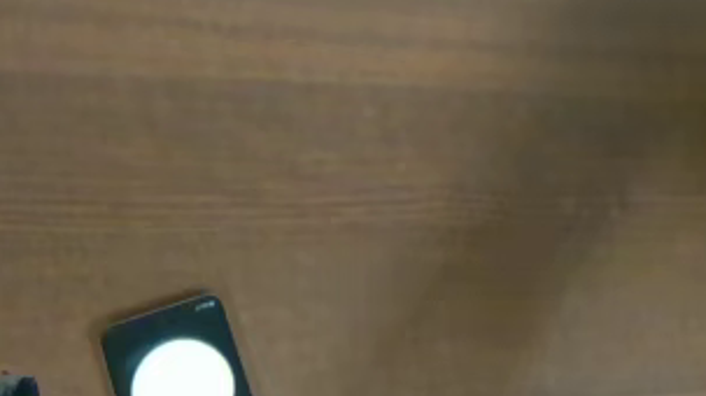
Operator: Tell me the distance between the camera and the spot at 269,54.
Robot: about 535 mm
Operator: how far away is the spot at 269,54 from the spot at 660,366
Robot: about 364 mm
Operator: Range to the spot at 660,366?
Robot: about 548 mm
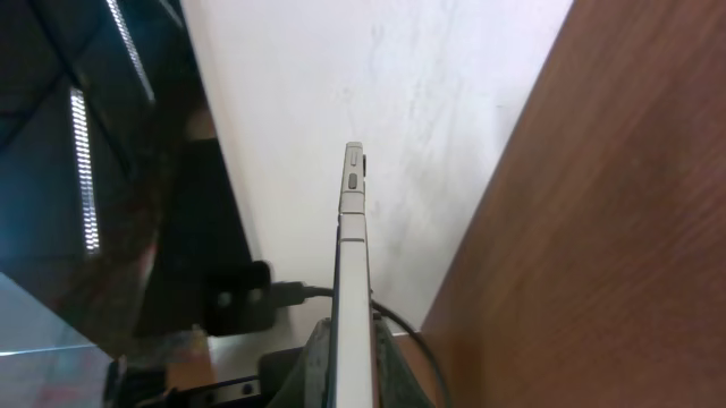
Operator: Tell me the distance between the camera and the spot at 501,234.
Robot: about 544 mm
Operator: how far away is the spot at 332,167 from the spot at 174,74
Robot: about 227 mm
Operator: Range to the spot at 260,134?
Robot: about 466 mm
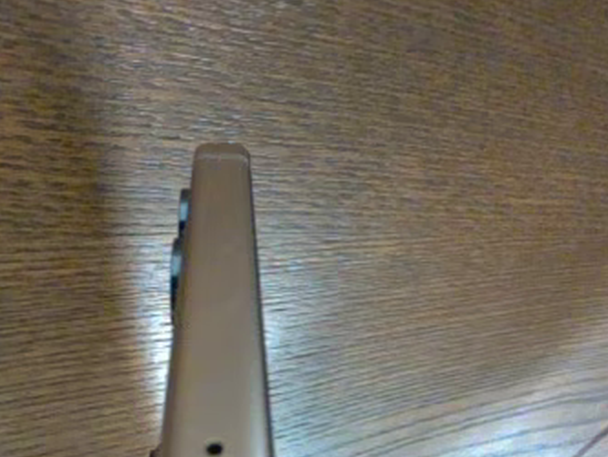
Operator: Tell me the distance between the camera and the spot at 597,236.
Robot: about 208 mm
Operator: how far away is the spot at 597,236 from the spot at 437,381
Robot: about 73 mm
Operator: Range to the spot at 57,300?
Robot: about 107 mm
